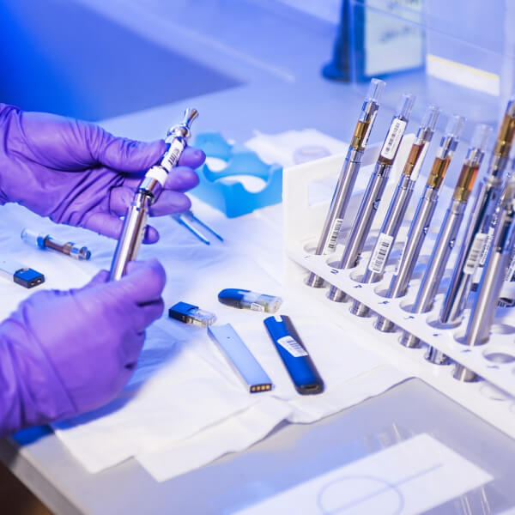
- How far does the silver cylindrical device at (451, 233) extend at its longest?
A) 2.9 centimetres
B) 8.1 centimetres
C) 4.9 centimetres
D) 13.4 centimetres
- D)
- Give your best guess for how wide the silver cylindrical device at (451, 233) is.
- 0.9 centimetres
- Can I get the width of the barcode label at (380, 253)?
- 0.9 centimetres
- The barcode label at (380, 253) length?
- 2.4 centimetres
